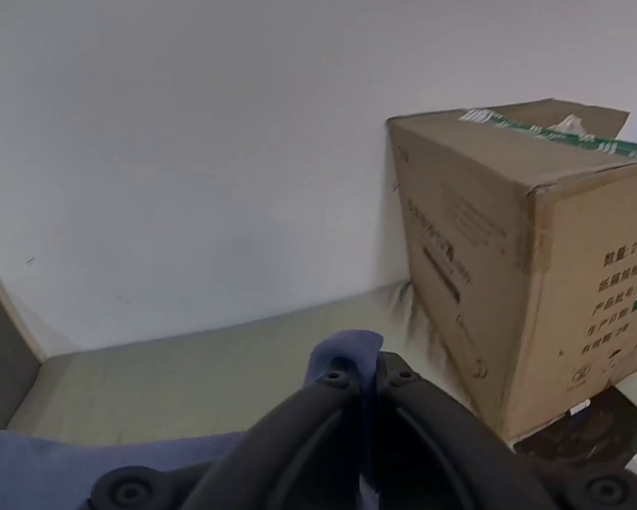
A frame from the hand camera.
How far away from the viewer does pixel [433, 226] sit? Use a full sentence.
In camera coordinates, pixel [433, 226] has a depth of 657 mm.
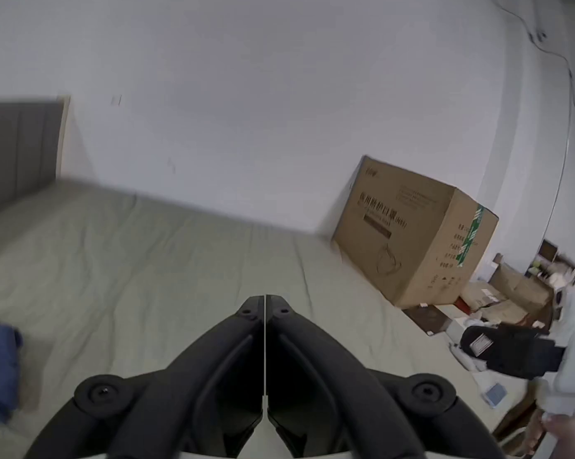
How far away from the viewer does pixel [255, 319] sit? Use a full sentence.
In camera coordinates, pixel [255, 319] has a depth of 90 mm.
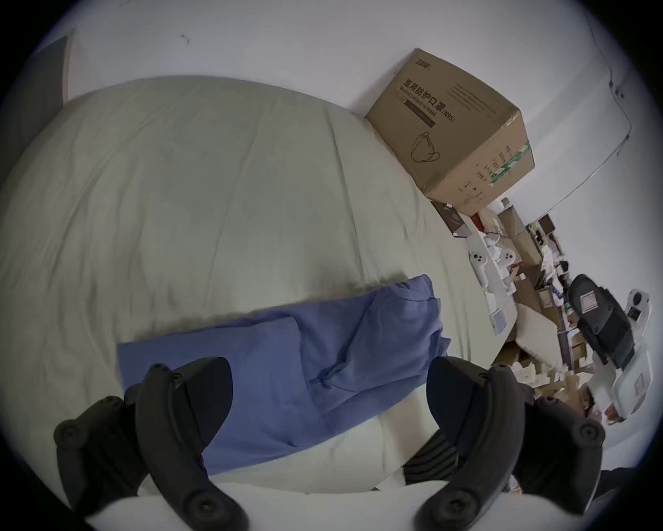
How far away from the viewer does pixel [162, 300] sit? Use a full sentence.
In camera coordinates, pixel [162, 300] has a depth of 171 mm.
